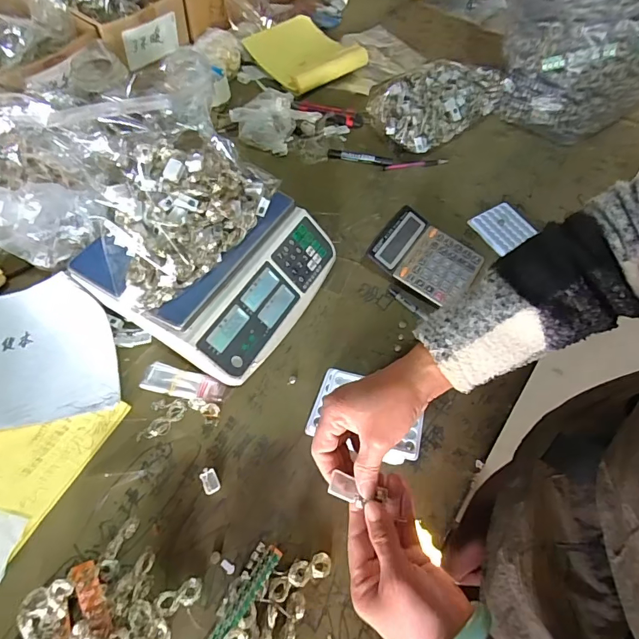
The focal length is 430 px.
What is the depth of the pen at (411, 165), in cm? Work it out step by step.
Opposite edges: (383, 167), (448, 161)
Actual span across the view ≈ 13.0 cm
Apparent span = sqrt((448 - 383)^2 + (167 - 161)^2) = 65 px
Distance = focal length * actual span / apparent span = 430 * 13.0 / 65 = 86.0 cm
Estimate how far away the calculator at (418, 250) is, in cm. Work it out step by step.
Opposite edges: (382, 229), (467, 287)
Actual span across the view ≈ 17.2 cm
Apparent span = sqrt((467 - 382)^2 + (287 - 229)^2) = 103 px
Distance = focal length * actual span / apparent span = 430 * 17.2 / 103 = 71.8 cm
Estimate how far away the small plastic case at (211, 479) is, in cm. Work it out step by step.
Opposite edges: (205, 468), (214, 493)
Actual span across the view ≈ 3.5 cm
Apparent span = sqrt((214 - 205)^2 + (493 - 468)^2) = 27 px
Distance = focal length * actual span / apparent span = 430 * 3.5 / 27 = 55.7 cm
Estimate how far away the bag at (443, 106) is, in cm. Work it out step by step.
Opposite edges: (377, 130), (501, 71)
Actual span across the view ≈ 27.9 cm
Apparent span = sqrt((501 - 377)^2 + (130 - 71)^2) = 137 px
Distance = focal length * actual span / apparent span = 430 * 27.9 / 137 = 87.6 cm
